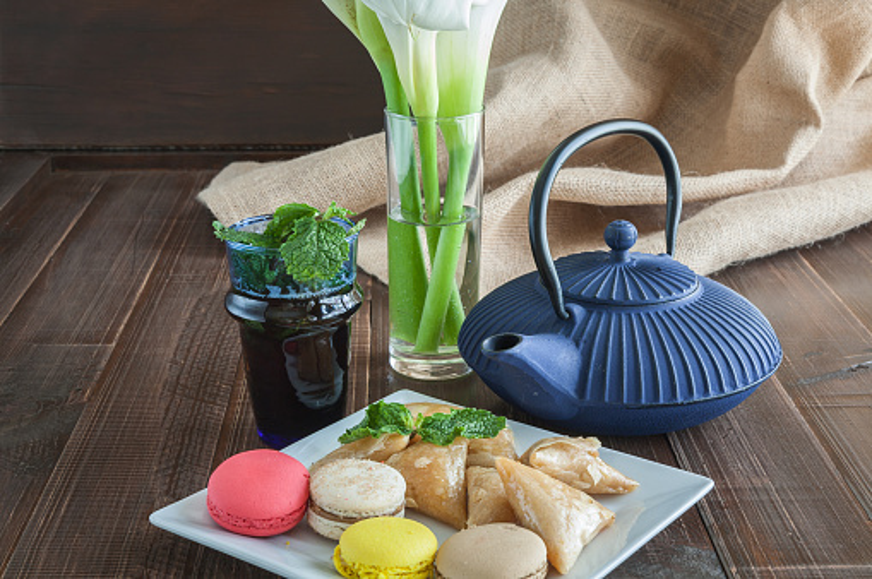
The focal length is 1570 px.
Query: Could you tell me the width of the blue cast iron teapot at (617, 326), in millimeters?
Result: About 155 millimeters.
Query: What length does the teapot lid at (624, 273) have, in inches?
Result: About 3.0 inches.
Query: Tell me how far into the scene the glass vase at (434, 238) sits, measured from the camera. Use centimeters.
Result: About 88.6 centimeters.
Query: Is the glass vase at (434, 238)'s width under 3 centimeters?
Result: No.
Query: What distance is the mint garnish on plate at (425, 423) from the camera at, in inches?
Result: About 30.6 inches.
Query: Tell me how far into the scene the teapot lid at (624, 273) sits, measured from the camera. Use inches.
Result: About 33.0 inches.
